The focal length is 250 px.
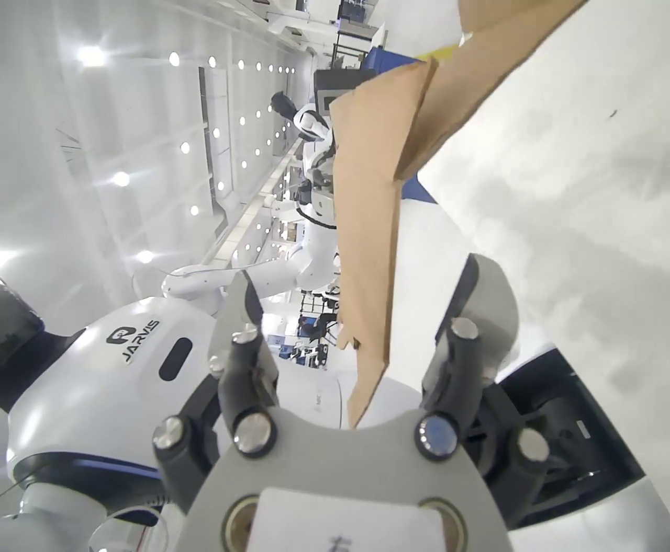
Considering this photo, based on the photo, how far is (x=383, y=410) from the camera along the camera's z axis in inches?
16.46

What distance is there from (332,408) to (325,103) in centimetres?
42.6

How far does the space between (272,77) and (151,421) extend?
8.606 metres

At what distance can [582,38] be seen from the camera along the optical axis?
0.842 feet

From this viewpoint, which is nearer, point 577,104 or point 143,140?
point 577,104

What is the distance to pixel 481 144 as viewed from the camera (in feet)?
1.401

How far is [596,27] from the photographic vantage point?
239mm

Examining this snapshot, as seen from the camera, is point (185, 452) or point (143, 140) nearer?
point (185, 452)

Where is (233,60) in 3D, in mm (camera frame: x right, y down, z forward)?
(-2660, -4884, 5865)

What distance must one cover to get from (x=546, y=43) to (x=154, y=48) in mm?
5958

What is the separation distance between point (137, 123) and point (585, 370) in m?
5.661

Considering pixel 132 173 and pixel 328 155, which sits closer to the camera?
pixel 328 155

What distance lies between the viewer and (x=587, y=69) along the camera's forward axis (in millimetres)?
251

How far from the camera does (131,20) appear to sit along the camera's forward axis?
3.346 meters

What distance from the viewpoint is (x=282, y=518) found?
43 mm

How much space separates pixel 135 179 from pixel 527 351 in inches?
214.51

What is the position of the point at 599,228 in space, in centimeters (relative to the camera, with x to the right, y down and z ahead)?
(24.4, -3.0, 22.6)

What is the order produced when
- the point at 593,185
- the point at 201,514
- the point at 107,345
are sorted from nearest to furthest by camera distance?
the point at 201,514 → the point at 593,185 → the point at 107,345

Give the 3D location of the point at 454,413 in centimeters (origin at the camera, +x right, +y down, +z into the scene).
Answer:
(2.8, 3.8, 6.0)

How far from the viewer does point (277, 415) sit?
6.2cm

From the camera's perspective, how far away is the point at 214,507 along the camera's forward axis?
0.152 feet

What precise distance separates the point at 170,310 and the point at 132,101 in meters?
5.252

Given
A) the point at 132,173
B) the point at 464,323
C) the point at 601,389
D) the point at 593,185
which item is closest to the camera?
the point at 464,323
